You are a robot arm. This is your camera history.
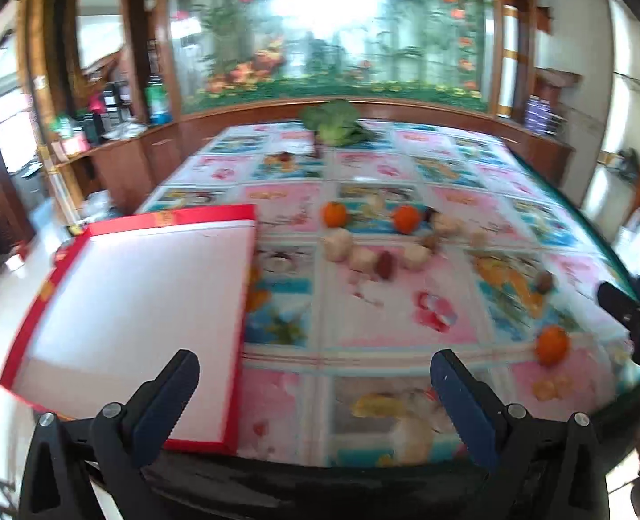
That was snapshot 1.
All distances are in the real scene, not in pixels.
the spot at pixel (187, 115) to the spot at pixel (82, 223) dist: 95.3 centimetres
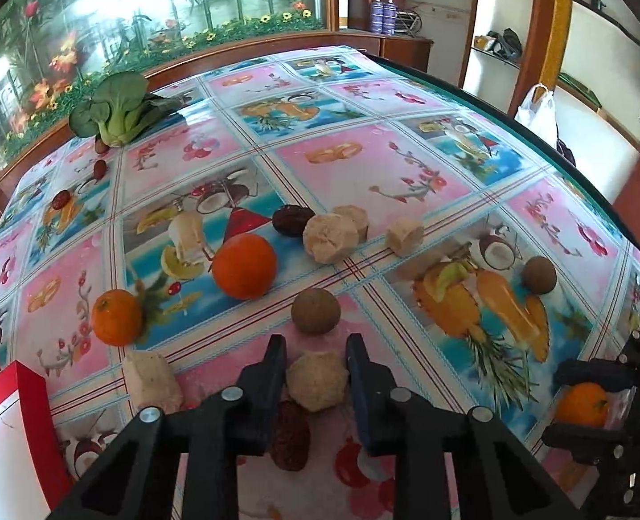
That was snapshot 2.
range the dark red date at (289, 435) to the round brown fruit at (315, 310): 5.5 centimetres
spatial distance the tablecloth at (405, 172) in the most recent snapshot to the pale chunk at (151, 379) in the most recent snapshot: 22.0 centimetres
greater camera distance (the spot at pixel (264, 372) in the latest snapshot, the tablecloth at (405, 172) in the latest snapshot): The tablecloth at (405, 172) in the latest snapshot
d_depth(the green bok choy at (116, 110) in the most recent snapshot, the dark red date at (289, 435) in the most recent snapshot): 14.6 centimetres
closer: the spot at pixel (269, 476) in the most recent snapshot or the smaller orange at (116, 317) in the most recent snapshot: The spot at pixel (269, 476) in the most recent snapshot
